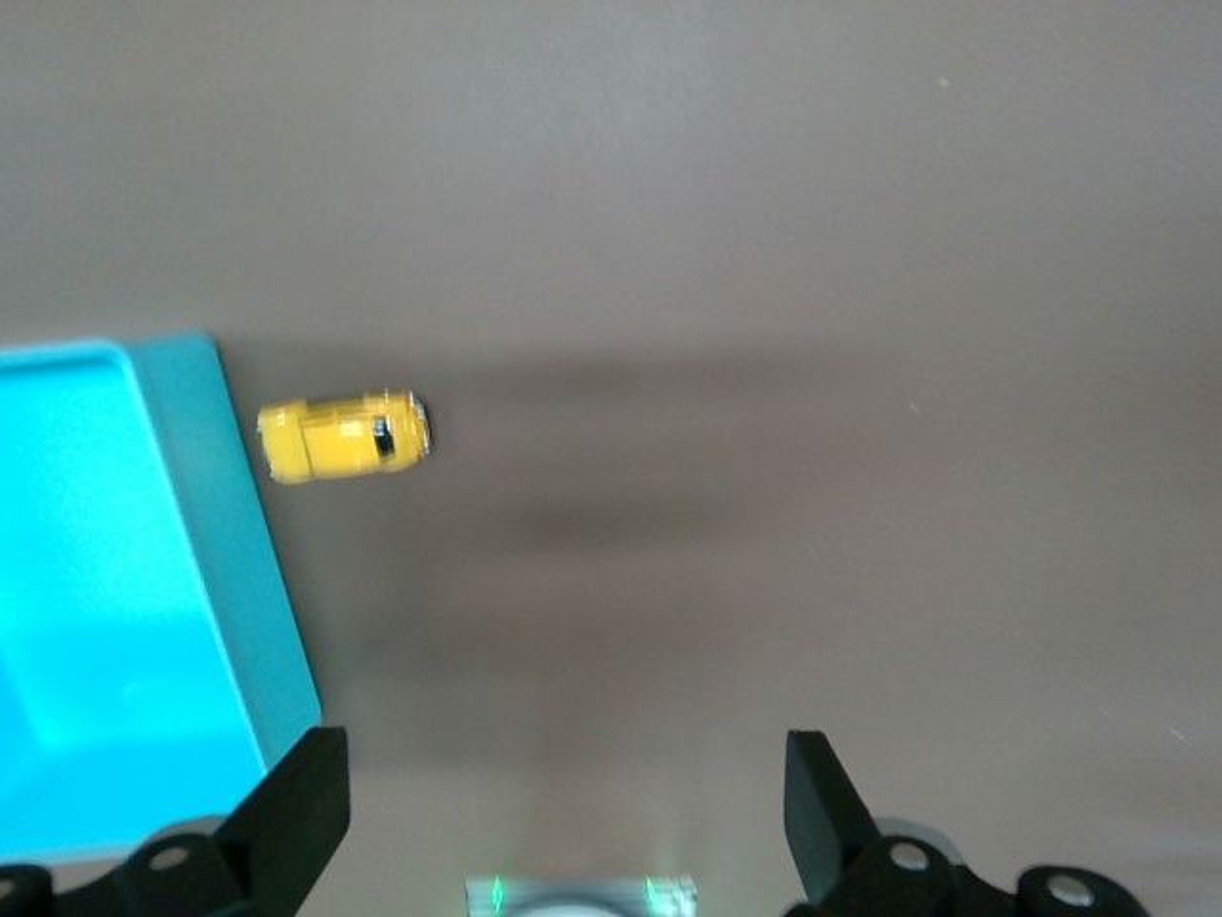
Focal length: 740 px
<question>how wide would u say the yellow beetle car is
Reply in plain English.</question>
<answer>1.9 inches or so.</answer>
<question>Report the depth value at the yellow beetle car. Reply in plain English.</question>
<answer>The camera is 18.2 inches from the yellow beetle car.</answer>
